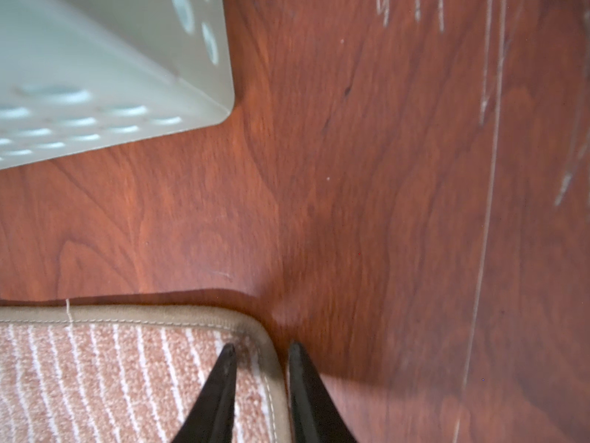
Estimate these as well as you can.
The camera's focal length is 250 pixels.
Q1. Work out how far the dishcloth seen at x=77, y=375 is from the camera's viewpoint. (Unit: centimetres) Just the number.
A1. 11.4

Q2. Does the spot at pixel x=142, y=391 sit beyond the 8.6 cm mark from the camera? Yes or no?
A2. Yes

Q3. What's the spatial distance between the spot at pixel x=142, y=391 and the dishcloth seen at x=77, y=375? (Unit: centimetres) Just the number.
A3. 3.8

